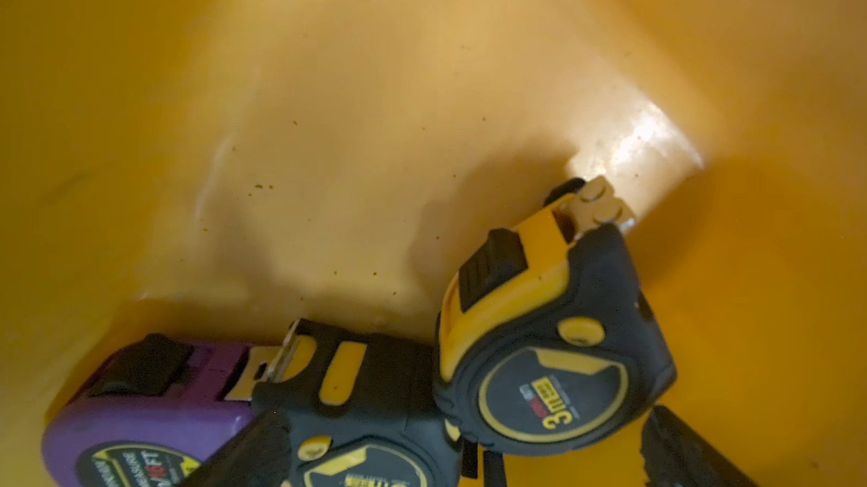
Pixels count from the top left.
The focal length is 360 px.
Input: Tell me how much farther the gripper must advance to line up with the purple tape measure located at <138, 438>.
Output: 0.3 inches
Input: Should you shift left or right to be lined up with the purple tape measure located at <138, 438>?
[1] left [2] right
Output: [1] left
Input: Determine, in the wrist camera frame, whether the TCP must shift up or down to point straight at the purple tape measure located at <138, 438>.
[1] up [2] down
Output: [2] down
